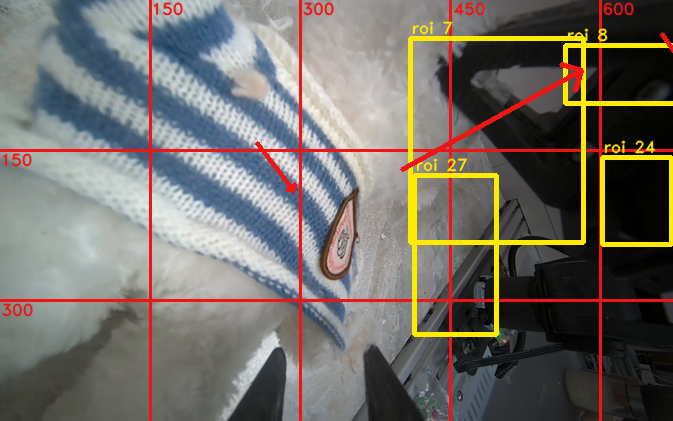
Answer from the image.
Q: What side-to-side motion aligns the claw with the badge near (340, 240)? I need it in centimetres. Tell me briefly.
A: 0.8 cm to the right, more or less.
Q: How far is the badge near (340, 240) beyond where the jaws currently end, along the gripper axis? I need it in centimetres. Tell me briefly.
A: Approx. 3.1 cm.
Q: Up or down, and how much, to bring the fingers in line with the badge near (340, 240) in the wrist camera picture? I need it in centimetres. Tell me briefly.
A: A correction of 3.3 cm up.
